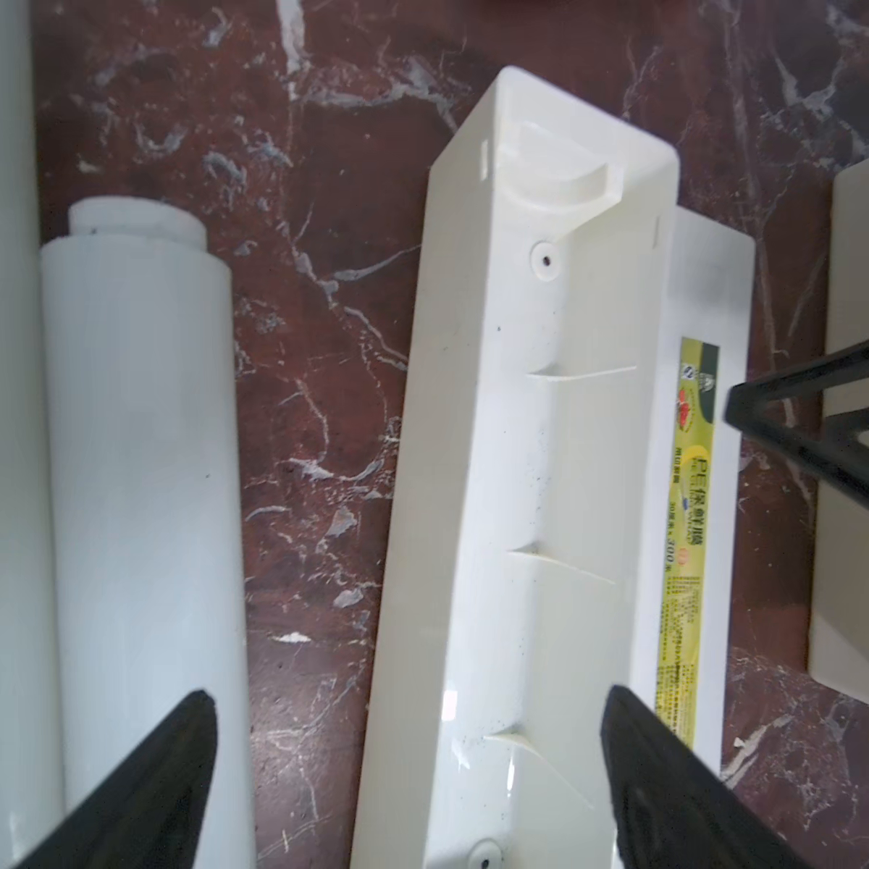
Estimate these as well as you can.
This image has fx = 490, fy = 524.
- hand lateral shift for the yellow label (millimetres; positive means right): 146
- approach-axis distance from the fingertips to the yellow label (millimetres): 143
